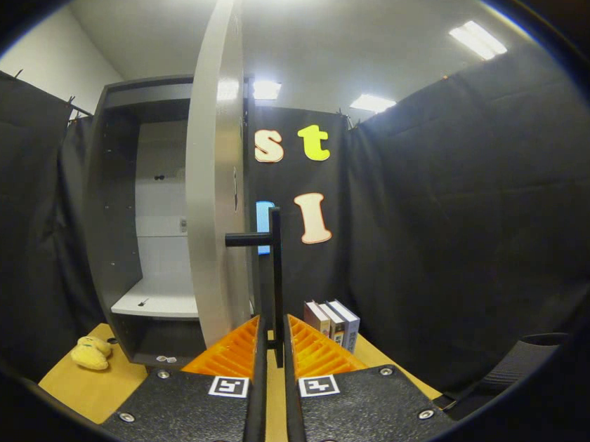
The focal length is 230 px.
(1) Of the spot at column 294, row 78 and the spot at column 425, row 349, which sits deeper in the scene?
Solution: the spot at column 294, row 78
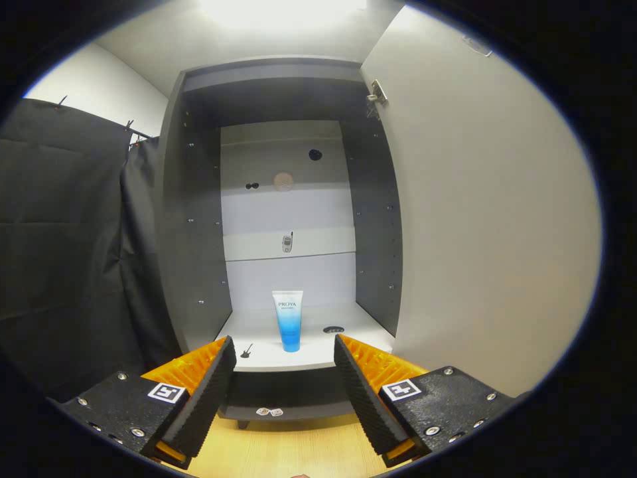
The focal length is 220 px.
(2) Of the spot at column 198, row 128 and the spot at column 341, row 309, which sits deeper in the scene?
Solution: the spot at column 341, row 309
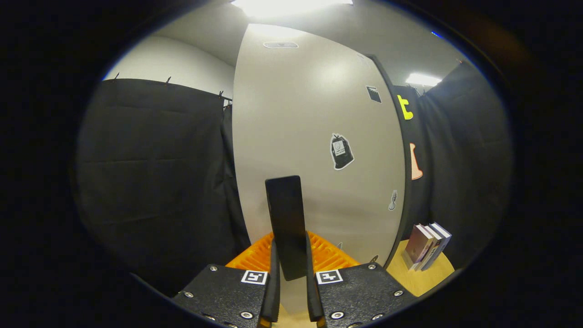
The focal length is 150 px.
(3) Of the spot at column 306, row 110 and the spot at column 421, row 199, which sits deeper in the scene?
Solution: the spot at column 421, row 199
